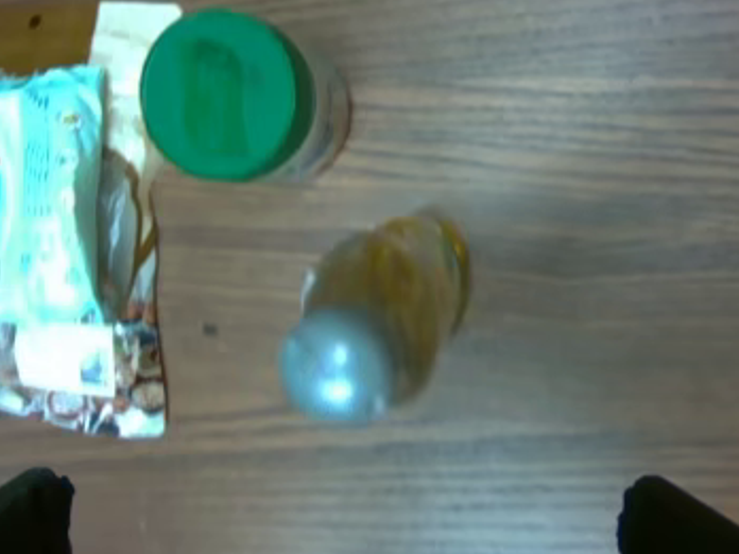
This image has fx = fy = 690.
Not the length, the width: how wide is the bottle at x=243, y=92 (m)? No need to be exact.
About 0.06 m.
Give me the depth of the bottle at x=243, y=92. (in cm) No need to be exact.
About 26 cm.
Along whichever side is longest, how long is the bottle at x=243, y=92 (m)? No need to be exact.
About 0.09 m.
